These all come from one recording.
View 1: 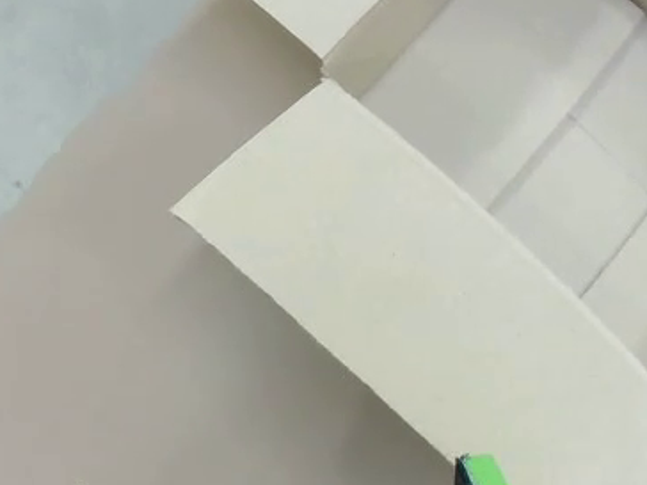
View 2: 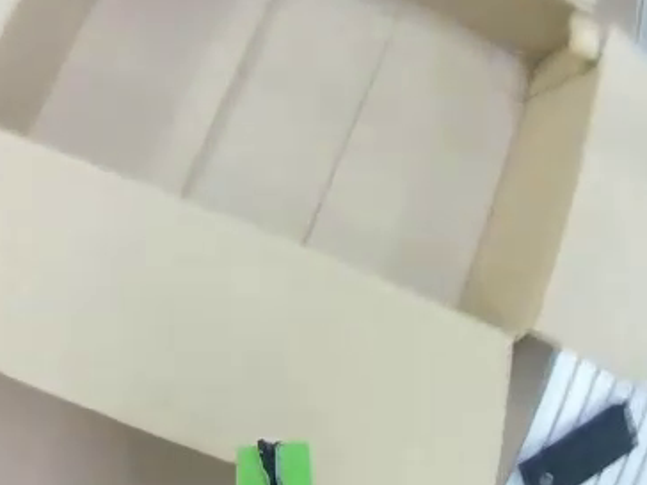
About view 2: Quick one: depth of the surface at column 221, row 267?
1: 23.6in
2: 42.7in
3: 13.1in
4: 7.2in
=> 3: 13.1in
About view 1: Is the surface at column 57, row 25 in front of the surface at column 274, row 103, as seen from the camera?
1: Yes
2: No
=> 2: No
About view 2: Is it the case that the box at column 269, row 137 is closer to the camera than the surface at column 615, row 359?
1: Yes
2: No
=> 2: No
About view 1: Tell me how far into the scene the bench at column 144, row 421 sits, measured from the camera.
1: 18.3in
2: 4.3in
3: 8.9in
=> 1: 18.3in
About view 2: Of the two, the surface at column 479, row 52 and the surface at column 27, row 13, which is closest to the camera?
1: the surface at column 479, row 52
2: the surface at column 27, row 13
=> 2: the surface at column 27, row 13
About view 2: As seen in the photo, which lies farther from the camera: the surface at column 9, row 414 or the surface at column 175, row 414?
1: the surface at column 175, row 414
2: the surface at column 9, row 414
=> 2: the surface at column 9, row 414
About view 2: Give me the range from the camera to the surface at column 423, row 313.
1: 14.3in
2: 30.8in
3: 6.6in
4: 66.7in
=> 1: 14.3in
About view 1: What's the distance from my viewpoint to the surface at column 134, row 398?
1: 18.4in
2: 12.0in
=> 1: 18.4in
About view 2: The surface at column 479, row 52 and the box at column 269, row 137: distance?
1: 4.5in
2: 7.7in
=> 2: 7.7in
